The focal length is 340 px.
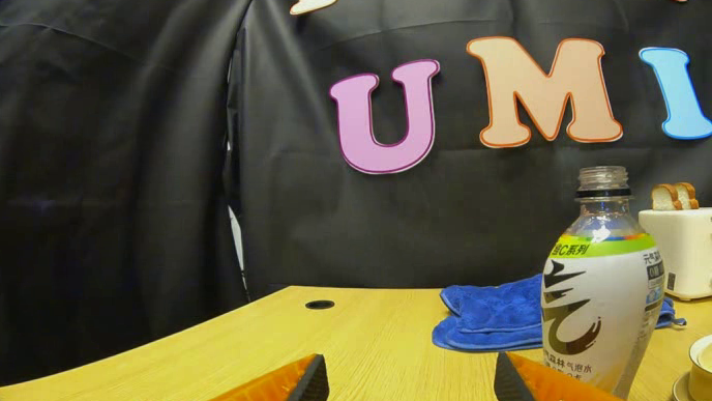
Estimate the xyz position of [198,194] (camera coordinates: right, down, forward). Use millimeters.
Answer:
(-349, -18, 673)

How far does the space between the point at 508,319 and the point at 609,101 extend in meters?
0.54

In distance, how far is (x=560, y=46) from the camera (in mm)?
527

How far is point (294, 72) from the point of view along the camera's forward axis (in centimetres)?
68.6

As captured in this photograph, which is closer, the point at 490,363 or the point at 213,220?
the point at 490,363

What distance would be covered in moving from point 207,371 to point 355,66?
2.150 feet

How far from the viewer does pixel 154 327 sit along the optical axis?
0.58 meters

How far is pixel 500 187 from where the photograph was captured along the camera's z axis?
0.56m

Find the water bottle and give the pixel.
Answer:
(600, 280)

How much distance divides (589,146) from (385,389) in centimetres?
58.4

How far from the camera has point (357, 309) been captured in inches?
18.38

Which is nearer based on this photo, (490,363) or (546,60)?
(490,363)

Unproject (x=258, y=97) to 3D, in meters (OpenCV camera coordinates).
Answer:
(-0.226, -0.259, 0.693)

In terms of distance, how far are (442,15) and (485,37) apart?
11.7 centimetres

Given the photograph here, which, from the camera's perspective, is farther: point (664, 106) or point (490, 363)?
point (664, 106)

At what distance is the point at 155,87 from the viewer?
0.62 meters

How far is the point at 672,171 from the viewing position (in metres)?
0.43

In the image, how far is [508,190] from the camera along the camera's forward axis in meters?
0.56
